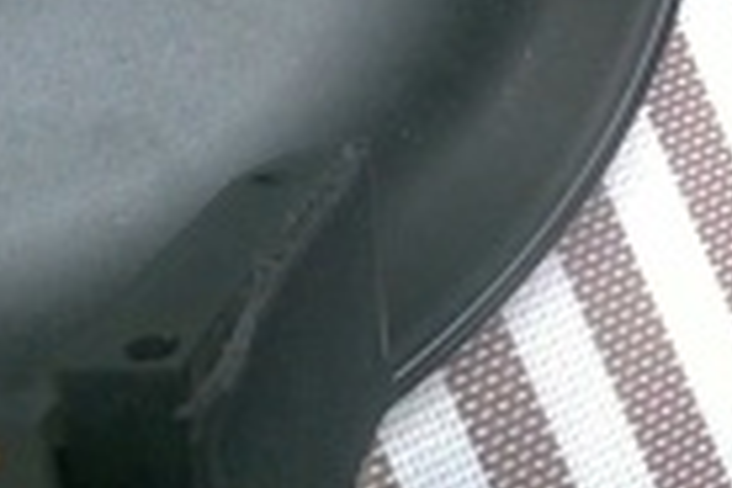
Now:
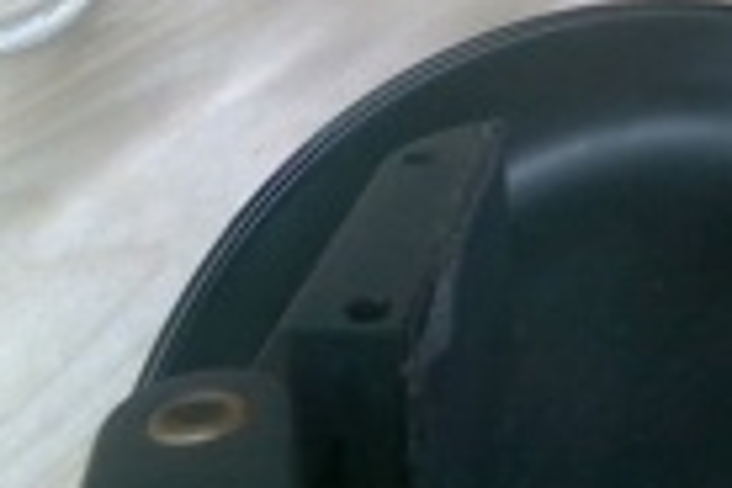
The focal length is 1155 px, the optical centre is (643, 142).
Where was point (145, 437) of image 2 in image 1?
on the gripper
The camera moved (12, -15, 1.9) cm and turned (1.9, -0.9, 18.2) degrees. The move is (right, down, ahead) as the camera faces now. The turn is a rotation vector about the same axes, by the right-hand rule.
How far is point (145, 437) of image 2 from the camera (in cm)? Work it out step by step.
Same point in image 1: it moves with the camera, so can't triangulate
Depth ~ 6.6 cm
